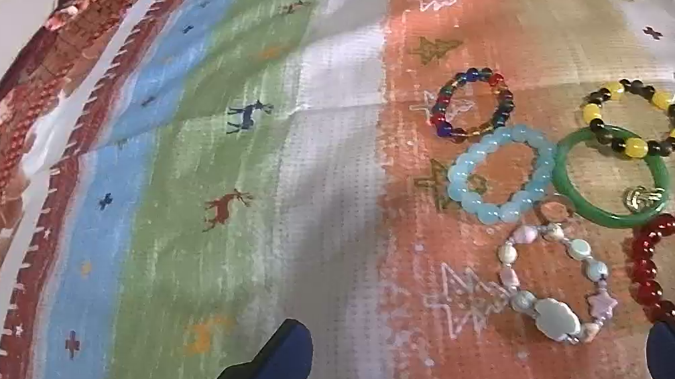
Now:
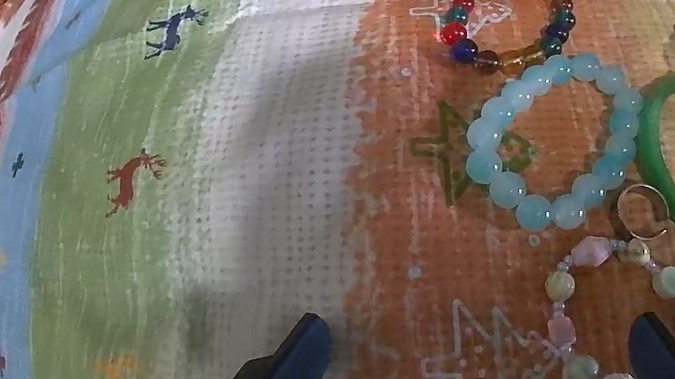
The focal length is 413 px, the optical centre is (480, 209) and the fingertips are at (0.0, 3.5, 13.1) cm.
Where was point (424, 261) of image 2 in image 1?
[424, 241]
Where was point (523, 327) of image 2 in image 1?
[486, 279]
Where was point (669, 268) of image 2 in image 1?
[577, 240]
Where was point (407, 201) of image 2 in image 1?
[414, 210]
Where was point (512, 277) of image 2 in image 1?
[477, 251]
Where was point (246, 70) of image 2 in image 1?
[307, 143]
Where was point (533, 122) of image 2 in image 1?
[488, 167]
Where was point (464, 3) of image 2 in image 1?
[443, 101]
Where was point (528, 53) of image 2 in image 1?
[484, 128]
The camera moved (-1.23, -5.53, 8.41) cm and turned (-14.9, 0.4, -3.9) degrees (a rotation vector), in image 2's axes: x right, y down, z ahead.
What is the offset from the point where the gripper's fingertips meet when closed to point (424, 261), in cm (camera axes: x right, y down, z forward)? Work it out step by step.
Match in image 1: (424, 241)
Lens distortion: small
Corrected for the turn = (424, 241) rotated by (14.9, -0.4, 3.9) degrees = (422, 129)
Disparity in y = 129 - 261 = -132 px
Pixels from centre = 129 - 209 = -80 px
Depth = (focal length * move down - pixels from centre * move ahead) / disparity = (413 * (-5.53) - (-80) * 8.41) / (-132) = (-2283.89 - (-672.8)) / (-132) = -1611.09 / (-132) = 12.2 cm
Right of the camera = (x - centre x) * depth / focal length = (424 - 480) * 12.2 / 413 = -1.7 cm
Down from the camera = (y - centre y) * depth / focal length = (261 - 209) * 12.2 / 413 = 1.5 cm
From the fingertips = (right, down, depth) - fingertips = (-1.7, 1.5, 12.2) - (0.0, 3.5, 13.1) = (-1.7, -2.0, -0.9) cm
Is that point where the fingertips would close? no
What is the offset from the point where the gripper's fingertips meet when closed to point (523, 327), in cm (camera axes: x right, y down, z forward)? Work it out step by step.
Match in image 1: (486, 279)
Lens distortion: small
Corrected for the turn = (486, 279) rotated by (14.9, -0.4, 3.9) degrees = (482, 171)
Disparity in y = 171 - 327 = -156 px
Pixels from centre = 171 - 209 = -38 px
Depth = (focal length * move down - pixels from centre * move ahead) / disparity = (413 * (-5.53) - (-38) * 8.41) / (-156) = (-2283.89 - (-319.58)) / (-156) = -1964.31 / (-156) = 12.6 cm
Right of the camera = (x - centre x) * depth / focal length = (523 - 480) * 12.6 / 413 = 1.3 cm
Down from the camera = (y - centre y) * depth / focal length = (327 - 209) * 12.6 / 413 = 3.6 cm
From the fingertips = (right, down, depth) - fingertips = (1.3, 3.6, 12.6) - (0.0, 3.5, 13.1) = (1.3, 0.1, -0.5) cm
Is that point where the fingertips would close? yes
